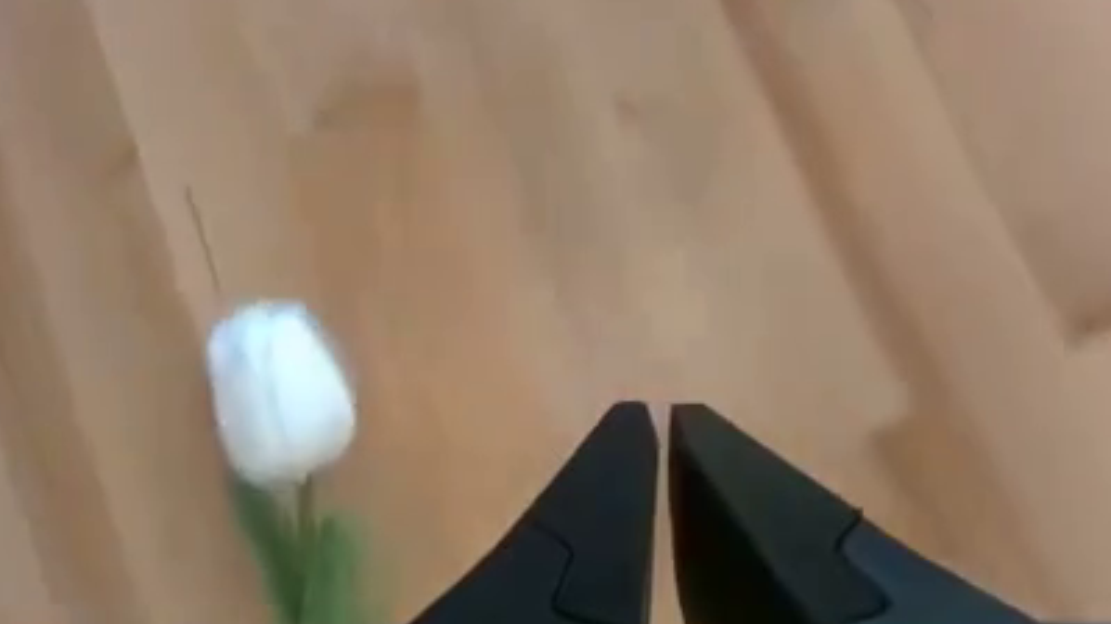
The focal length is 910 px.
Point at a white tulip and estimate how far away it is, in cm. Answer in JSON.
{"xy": [282, 396], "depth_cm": 22.9}
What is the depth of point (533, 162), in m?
0.256
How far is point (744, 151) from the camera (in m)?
0.247
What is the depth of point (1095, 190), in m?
0.232
